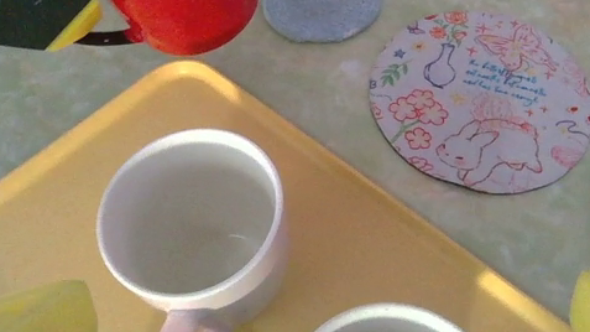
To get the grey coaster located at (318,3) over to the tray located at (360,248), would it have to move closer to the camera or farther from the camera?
closer
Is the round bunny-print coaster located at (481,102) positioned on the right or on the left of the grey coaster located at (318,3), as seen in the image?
right
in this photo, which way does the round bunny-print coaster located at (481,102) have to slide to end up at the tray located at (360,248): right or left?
left
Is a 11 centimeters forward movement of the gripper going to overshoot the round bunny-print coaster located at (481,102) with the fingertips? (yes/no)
no
